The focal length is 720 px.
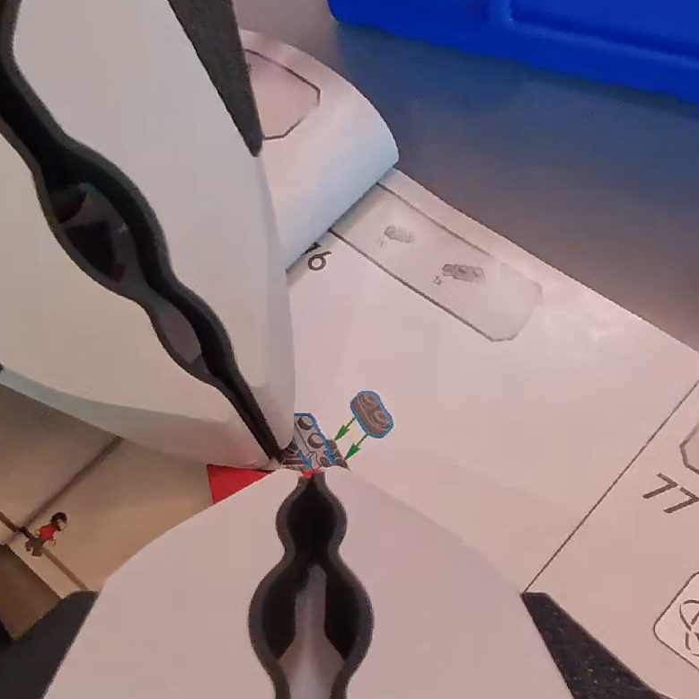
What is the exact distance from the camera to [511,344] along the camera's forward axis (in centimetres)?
16.6

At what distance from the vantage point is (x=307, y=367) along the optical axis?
16.9 centimetres

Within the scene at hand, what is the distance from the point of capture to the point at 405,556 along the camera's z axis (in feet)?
0.320

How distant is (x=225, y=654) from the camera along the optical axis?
0.256 feet

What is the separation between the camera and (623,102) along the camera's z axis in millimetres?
195

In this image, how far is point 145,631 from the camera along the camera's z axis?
82 mm

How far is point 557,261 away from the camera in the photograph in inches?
6.90

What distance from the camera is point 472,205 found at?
0.612 feet
